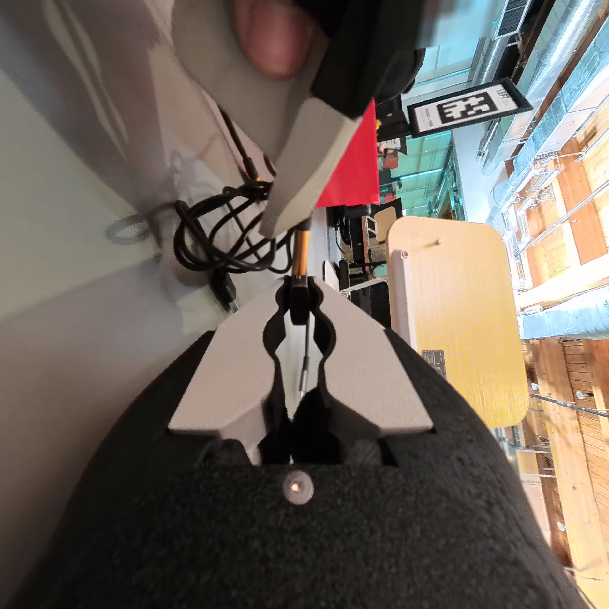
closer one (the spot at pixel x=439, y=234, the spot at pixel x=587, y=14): the spot at pixel x=439, y=234
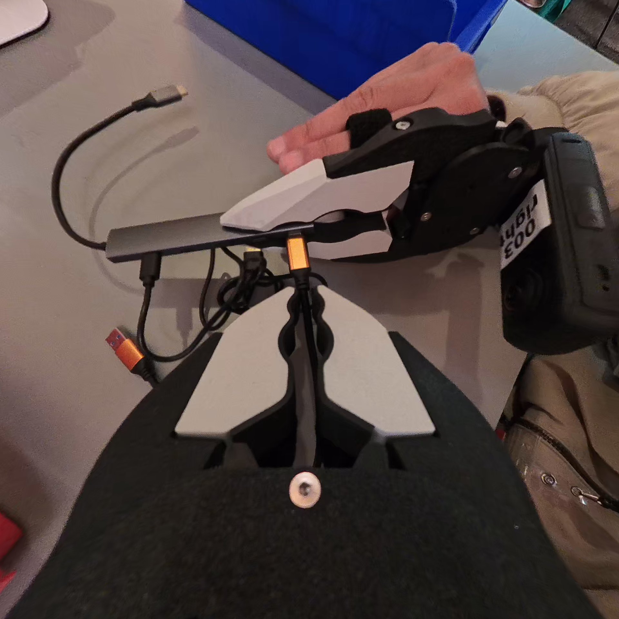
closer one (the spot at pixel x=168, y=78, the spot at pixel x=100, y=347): the spot at pixel x=100, y=347
